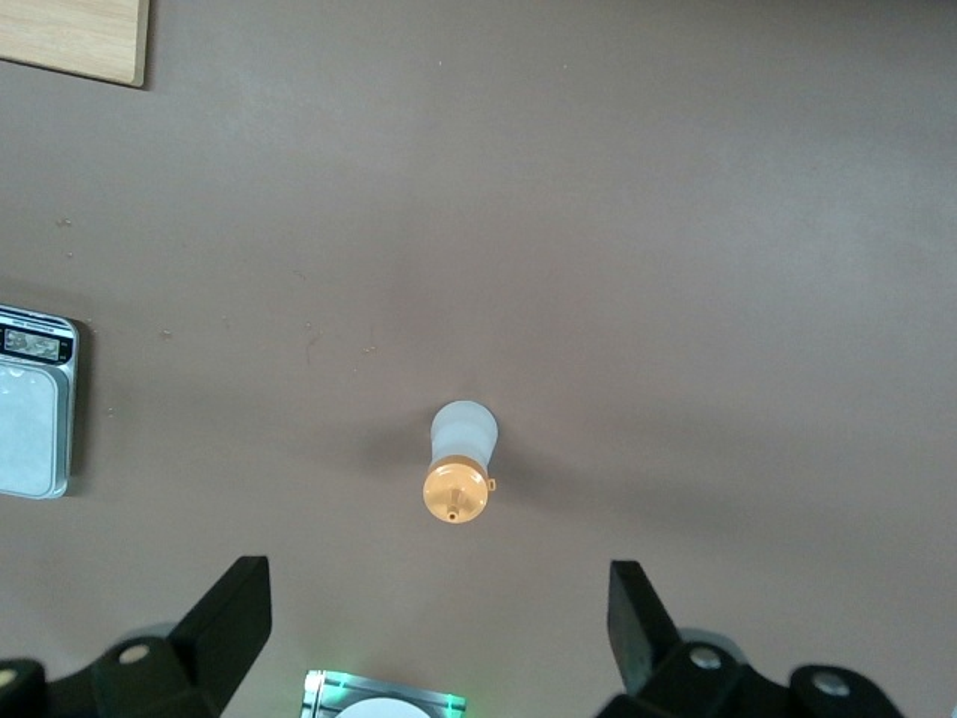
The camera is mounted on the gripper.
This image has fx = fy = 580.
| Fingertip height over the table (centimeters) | 44.8 |
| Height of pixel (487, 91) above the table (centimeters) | 0.0 |
